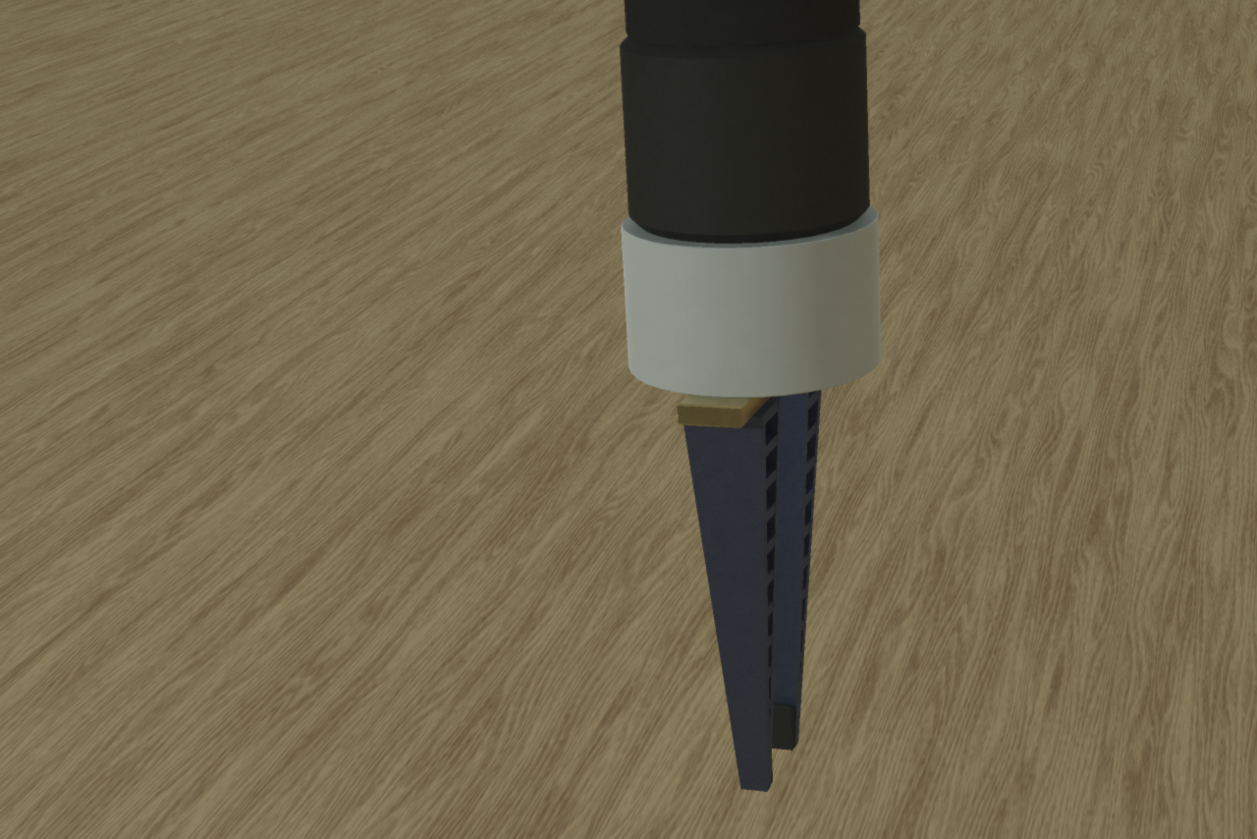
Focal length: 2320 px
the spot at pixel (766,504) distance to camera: 64.2 cm
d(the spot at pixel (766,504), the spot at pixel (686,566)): 88.2 cm
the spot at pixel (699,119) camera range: 60.7 cm
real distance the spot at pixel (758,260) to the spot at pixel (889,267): 161.6 cm
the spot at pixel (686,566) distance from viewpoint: 152.1 cm
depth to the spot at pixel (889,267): 221.1 cm
